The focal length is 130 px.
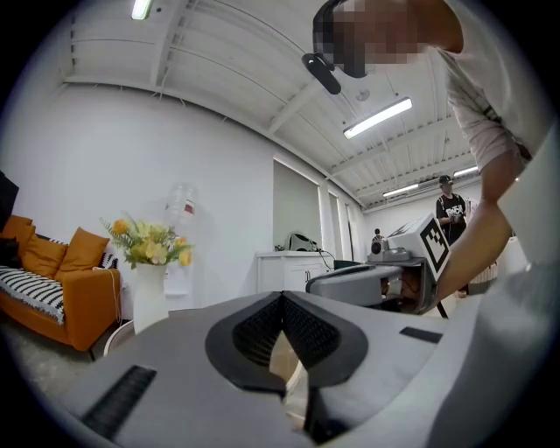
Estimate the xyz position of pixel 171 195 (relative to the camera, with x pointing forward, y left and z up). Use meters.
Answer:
(0.914, 0.924, 0.237)

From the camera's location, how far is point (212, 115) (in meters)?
1.558

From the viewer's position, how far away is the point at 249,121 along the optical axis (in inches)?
68.47

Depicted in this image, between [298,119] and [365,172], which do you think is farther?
[365,172]

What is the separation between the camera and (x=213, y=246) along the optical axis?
129.0cm

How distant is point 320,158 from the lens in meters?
2.876

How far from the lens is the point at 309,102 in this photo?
1.621 m

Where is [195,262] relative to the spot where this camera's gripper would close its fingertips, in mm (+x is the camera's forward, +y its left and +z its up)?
(1025, 841, -334)

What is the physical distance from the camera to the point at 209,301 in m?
1.121

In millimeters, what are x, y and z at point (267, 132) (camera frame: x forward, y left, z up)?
(1966, 223, 1543)

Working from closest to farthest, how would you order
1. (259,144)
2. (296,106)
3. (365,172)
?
(296,106)
(259,144)
(365,172)

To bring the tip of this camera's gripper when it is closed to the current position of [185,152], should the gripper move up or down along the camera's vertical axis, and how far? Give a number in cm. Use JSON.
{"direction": "up", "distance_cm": 90.0}

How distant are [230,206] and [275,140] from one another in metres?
1.517

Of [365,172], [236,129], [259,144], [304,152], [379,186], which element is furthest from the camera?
[379,186]

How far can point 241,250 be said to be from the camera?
4.895ft

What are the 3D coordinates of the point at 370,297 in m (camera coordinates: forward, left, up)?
(0.111, -0.093, -0.076)

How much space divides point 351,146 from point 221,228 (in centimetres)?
298.6

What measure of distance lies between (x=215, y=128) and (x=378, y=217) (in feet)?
19.000

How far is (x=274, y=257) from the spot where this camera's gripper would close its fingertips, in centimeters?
129.0

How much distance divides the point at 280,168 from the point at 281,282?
80.36 inches

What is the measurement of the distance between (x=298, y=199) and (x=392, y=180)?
10.984 ft

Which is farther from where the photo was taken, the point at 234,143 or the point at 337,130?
the point at 337,130

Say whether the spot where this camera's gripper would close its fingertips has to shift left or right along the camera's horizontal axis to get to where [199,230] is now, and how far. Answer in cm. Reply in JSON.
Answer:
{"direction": "left", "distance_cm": 83.9}

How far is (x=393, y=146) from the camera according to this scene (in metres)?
2.007

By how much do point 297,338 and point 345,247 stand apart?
4057 millimetres

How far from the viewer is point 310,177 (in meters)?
2.978
